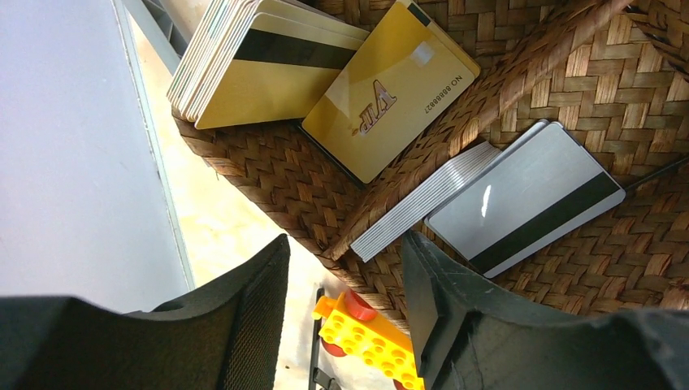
- Estimate the camera's range to the spot at pixel (49,77).
- 22.2 cm
- Can you tell how far the spot at pixel (119,114) is from the camera?
- 26.6 cm
- Which sits closer to the camera, the spot at pixel (650,288) or the spot at pixel (230,366), in this frame?
- the spot at pixel (230,366)
- camera distance: the spot at pixel (503,342) less than the spot at pixel (426,111)? (yes/no)
- yes
- Please report the distance between the lens and the spot at pixel (201,77).
- 12.5 cm
- Between the spot at pixel (650,288) and the spot at pixel (49,77), what's the distance?
- 33.7 cm
